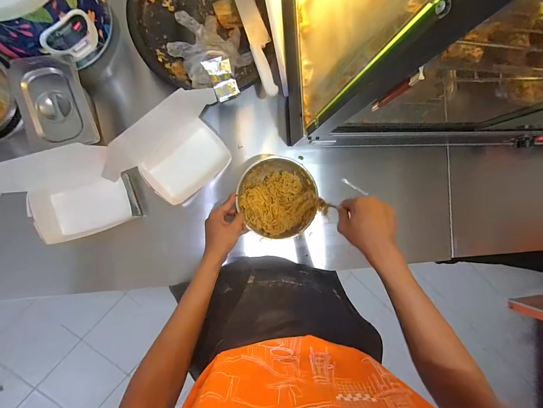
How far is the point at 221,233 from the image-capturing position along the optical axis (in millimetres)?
499

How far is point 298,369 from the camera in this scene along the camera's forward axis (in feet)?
1.021

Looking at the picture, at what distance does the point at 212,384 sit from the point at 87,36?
0.668m

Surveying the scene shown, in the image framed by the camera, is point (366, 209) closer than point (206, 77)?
Yes

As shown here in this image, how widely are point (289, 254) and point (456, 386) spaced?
917 mm

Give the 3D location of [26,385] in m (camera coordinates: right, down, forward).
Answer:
(-1.313, 0.974, 1.352)

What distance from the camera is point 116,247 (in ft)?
6.611

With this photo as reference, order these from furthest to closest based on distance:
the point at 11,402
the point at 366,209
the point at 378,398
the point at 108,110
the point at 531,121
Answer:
the point at 11,402
the point at 531,121
the point at 108,110
the point at 366,209
the point at 378,398

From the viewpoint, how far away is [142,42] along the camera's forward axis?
1.846 feet

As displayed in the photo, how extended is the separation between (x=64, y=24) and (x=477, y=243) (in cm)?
206.2

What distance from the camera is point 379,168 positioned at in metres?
1.328

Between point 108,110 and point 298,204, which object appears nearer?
point 298,204

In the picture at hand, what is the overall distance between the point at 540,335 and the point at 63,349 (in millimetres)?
3076

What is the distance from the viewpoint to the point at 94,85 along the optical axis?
617mm

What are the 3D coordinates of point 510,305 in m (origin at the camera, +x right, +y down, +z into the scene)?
(1.684, 0.717, 1.774)

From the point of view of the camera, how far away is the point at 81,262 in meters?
1.871

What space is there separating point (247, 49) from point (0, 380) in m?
1.985

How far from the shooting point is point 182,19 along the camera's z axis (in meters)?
0.535

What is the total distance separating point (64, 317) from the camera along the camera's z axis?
5.195ft

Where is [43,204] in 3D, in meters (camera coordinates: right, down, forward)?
(-0.497, 0.002, 0.551)

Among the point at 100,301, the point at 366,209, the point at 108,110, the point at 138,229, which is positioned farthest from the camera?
the point at 138,229

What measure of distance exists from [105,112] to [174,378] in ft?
2.083
